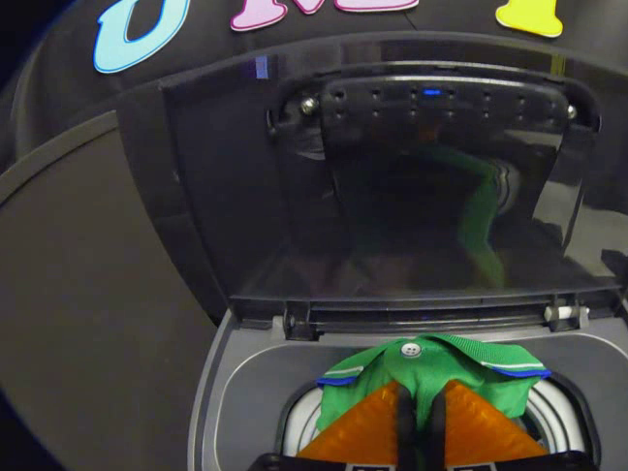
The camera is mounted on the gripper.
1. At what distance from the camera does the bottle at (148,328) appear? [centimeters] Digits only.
No bottle in this image.
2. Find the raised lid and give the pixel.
(419,181)
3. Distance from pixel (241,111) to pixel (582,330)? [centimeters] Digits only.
31.0
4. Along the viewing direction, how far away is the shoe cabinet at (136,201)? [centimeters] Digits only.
Not in frame.
